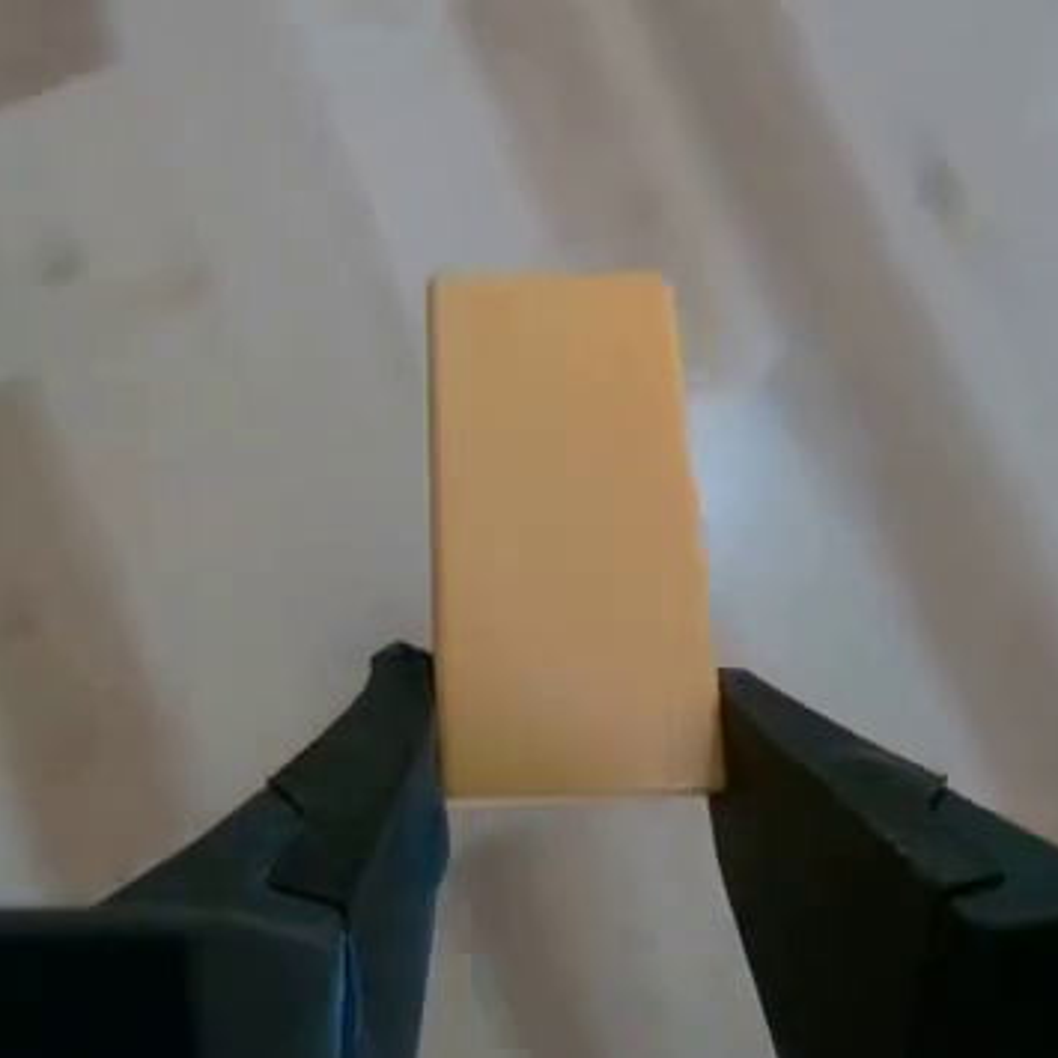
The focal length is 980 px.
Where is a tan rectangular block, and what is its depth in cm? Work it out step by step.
Location: (567, 549)
Edges: (563, 277), (581, 792)
Size in pixels = √((581 - 563)² + (792 - 277)²) = 515 px
Physical size ≈ 5.8 cm
Distance = focal length · physical size / size in pixels = 980 · 5.8 / 515 = 11.0 cm
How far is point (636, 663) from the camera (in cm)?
10.0
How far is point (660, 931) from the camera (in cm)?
22.7
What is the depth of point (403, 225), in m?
0.253
